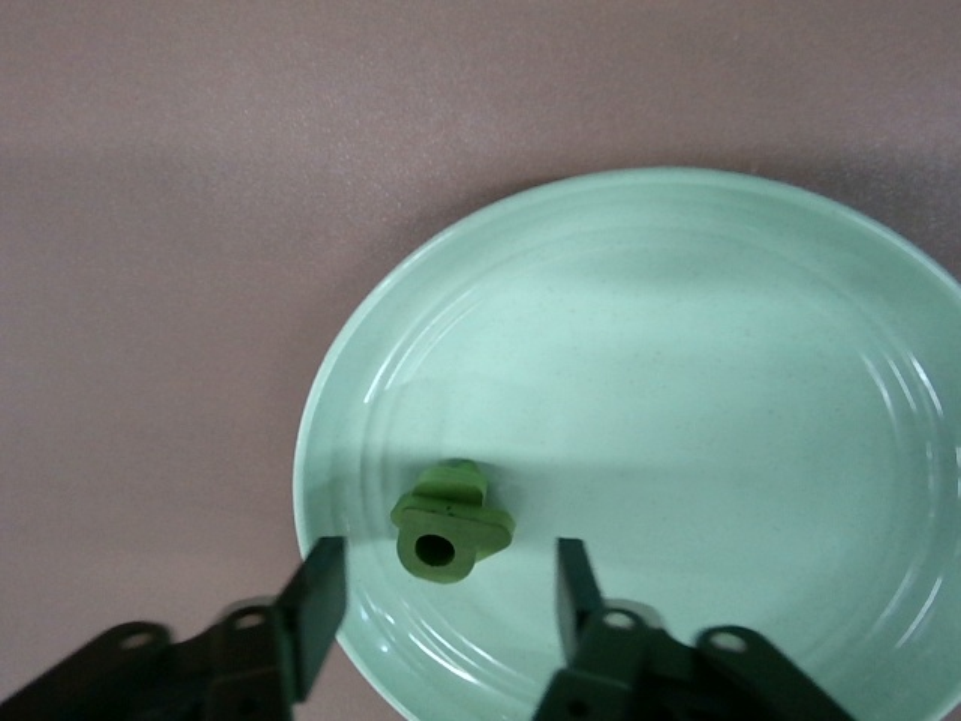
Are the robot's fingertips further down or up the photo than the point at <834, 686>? Up
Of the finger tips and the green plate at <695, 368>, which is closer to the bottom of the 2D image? The finger tips
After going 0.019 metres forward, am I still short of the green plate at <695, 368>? No
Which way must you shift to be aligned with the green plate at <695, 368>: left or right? right
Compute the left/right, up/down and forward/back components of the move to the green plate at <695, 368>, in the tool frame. Right 0.071 metres; up 0.061 metres; forward 0.009 metres
